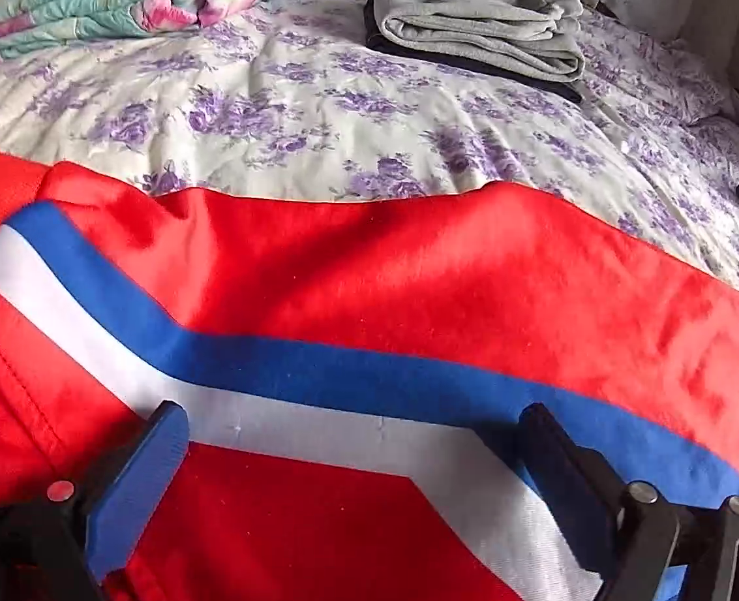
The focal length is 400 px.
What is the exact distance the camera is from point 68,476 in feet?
0.240

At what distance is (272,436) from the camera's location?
10.0 cm

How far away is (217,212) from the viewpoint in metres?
0.141

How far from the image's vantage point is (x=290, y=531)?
0.084 metres

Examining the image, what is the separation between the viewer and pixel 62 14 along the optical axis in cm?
26.2

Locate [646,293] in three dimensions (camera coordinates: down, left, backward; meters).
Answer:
(-0.003, -0.133, -0.159)

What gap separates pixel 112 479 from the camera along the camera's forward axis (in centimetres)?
6.5

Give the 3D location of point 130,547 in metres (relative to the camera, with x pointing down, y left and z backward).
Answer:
(0.054, 0.051, -0.063)

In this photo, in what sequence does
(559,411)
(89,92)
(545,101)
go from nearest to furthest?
(559,411) < (89,92) < (545,101)

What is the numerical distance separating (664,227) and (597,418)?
197 mm

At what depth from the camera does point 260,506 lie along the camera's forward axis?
0.286 feet

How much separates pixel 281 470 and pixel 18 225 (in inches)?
3.86

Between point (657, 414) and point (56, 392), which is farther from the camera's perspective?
point (657, 414)

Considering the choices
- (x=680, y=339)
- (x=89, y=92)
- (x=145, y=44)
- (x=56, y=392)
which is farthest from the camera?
(x=145, y=44)

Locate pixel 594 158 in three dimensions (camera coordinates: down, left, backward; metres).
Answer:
(-0.111, -0.179, -0.267)

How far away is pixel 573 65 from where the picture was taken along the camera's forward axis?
36.4cm

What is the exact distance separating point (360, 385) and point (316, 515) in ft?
0.130

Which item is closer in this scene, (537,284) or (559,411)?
(559,411)

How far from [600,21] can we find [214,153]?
2.511 ft

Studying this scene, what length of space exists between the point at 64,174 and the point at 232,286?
7.1 cm

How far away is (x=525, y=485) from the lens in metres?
0.096

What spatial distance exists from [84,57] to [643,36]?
94.3 cm

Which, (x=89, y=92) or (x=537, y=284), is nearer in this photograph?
(x=537, y=284)
